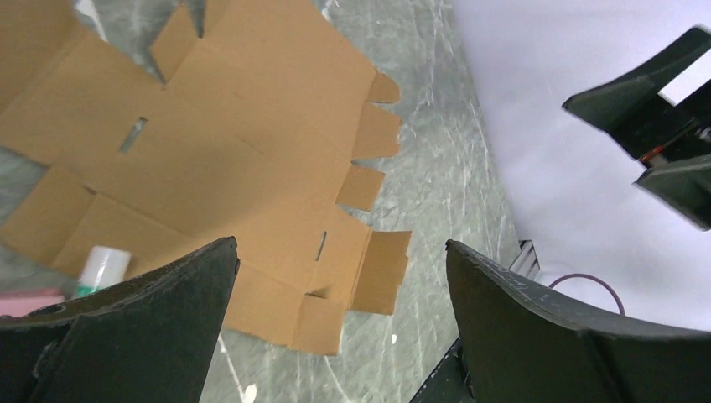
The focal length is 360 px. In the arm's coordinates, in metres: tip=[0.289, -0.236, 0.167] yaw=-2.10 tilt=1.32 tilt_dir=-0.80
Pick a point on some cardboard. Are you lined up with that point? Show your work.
Cardboard: at (260, 117)
Going straight down, the gripper lands at: (187, 274)
Offset right in the picture: about 0.038 m
Offset up in the picture: about 0.138 m
Picture right, in the arm's axes = (cos(yaw), sin(yaw)) = (cos(-2.10), sin(-2.10)) = (-0.505, -0.863)
Picture up, in the arm's axes = (-sin(yaw), cos(yaw)) = (0.863, -0.505)
Move = offset right * picture right + offset up * picture up = 0.038 * (-0.505, -0.863) + 0.138 * (0.863, -0.505) = (0.100, -0.102) m
New position = tip + move = (0.289, -0.236) + (0.100, -0.102) = (0.389, -0.338) m
Distance to move = sqrt(0.100^2 + (-0.102)^2) = 0.143 m
Lined up (within 0.02 m)? 0.143 >= 0.02, so no
